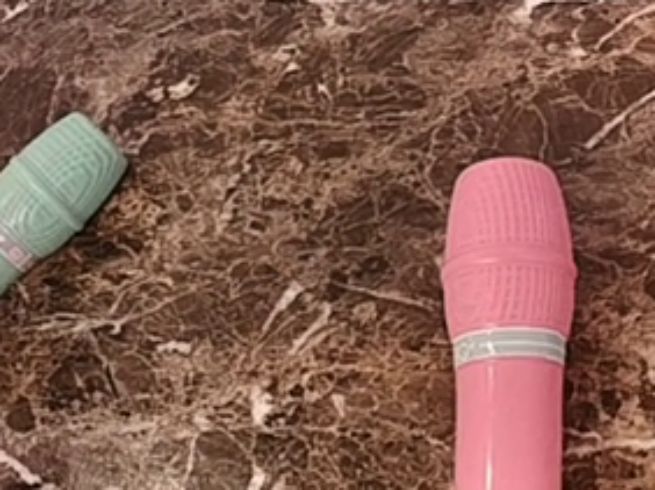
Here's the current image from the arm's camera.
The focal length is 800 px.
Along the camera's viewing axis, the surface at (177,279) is 33.3 centimetres out.
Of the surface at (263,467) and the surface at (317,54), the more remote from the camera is the surface at (317,54).
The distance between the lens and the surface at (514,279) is 24.2 centimetres.
